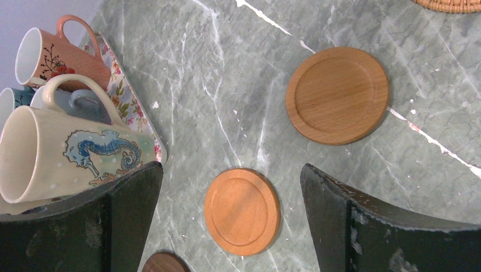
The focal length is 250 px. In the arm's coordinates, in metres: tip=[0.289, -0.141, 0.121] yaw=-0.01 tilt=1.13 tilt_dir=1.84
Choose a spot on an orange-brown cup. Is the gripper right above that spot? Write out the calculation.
Orange-brown cup: at (50, 58)
Spot straight below the gripper: (288, 171)
Offset right in the image ≈ -0.291 m
Offset up in the image ≈ 0.148 m
Image right, in the arm's axes = (cos(yaw), sin(yaw)) = (cos(-0.01), sin(-0.01)) = (1.000, -0.010)
Image up, in the arm's axes = (-sin(yaw), cos(yaw)) = (0.010, 1.000)
Move = offset right * image right + offset up * image up = -0.291 * (1.000, -0.010) + 0.148 * (0.010, 1.000) = (-0.290, 0.151) m
Target = tip + move = (0.289, -0.141) + (-0.290, 0.151) = (-0.001, 0.010) m
Length of the move = sqrt((-0.290)^2 + 0.151^2) = 0.327 m
Lined up (within 0.02 m)? 0.327 >= 0.02, so no
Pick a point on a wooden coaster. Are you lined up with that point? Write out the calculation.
Wooden coaster: at (338, 89)
Spot straight below the gripper: (288, 171)
Offset right in the image ≈ 0.051 m
Offset up in the image ≈ 0.074 m
Image right, in the arm's axes = (cos(yaw), sin(yaw)) = (cos(-0.01), sin(-0.01)) = (1.000, -0.010)
Image up, in the arm's axes = (-sin(yaw), cos(yaw)) = (0.010, 1.000)
Move = offset right * image right + offset up * image up = 0.051 * (1.000, -0.010) + 0.074 * (0.010, 1.000) = (0.052, 0.073) m
Target = tip + move = (0.289, -0.141) + (0.052, 0.073) = (0.341, -0.068) m
Length of the move = sqrt(0.052^2 + 0.073^2) = 0.090 m
Lined up (within 0.02 m)? 0.090 >= 0.02, so no
